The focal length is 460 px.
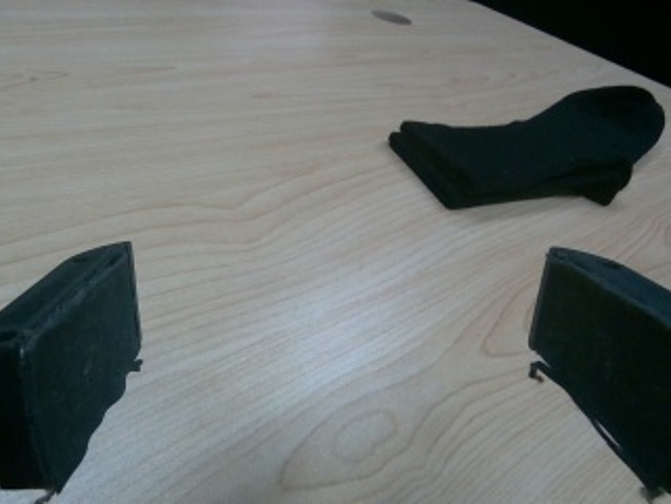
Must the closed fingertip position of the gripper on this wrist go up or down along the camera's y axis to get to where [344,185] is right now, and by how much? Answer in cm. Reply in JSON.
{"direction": "up", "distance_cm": 4.4}

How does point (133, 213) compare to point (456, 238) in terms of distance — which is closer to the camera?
point (133, 213)

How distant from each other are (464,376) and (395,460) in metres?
0.047

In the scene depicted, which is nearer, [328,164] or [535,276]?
[535,276]

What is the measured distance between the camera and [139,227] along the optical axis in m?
0.190

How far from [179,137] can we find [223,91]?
2.87 inches

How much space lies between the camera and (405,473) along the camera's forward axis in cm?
14.1

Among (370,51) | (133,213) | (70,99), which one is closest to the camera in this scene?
(133,213)

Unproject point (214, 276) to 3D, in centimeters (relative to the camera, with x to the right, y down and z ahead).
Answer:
(-4.9, 1.0, 18.1)

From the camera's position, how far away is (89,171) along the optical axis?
8.27 inches

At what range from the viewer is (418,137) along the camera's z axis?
0.919 ft

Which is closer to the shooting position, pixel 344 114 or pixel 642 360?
pixel 642 360

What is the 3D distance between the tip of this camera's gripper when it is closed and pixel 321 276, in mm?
83

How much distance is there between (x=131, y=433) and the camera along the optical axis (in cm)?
12.7

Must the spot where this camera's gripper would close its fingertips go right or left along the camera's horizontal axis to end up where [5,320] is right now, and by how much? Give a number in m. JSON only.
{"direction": "left", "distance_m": 0.047}

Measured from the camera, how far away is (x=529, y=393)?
6.98 inches

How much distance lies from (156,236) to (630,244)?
26.2cm

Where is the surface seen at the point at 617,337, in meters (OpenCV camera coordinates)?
(0.046, 0.014, 0.078)

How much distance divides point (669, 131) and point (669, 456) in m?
0.492

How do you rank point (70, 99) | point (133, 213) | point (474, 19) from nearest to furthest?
point (133, 213), point (70, 99), point (474, 19)

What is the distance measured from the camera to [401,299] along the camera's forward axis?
198 mm

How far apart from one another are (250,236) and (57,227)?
81mm

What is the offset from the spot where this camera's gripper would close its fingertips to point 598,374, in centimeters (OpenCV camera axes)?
(4.6, 1.3, -3.2)

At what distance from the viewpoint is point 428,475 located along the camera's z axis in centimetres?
14.3

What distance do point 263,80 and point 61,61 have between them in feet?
0.449

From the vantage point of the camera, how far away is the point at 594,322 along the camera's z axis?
83 millimetres

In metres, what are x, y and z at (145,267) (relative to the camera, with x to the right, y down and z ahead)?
(-0.076, 0.006, 0.175)
